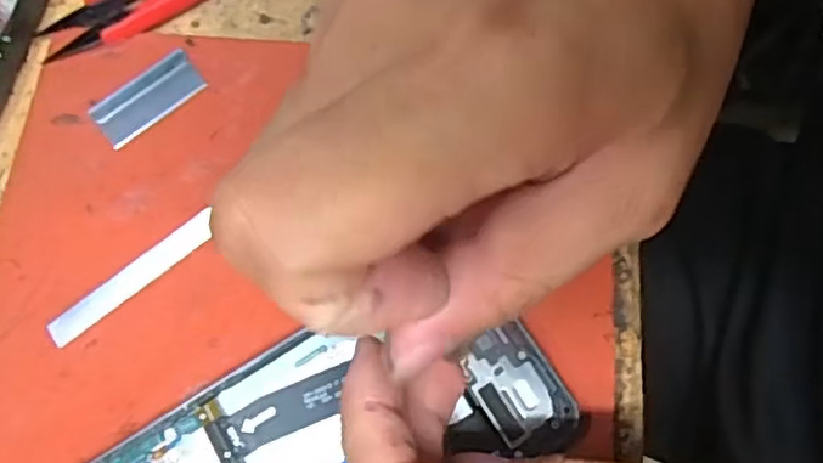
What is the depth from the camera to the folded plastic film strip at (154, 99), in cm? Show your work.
Opposite edges: (100, 131), (193, 64)
Real span across the view: about 4.0 cm
Span in pixels = sqrt((193 - 100)^2 + (131 - 64)^2) = 115 px
Focal length: about 740 px
Distance = focal length * real span / span in pixels = 740 * 4.0 / 115 = 25.7 cm
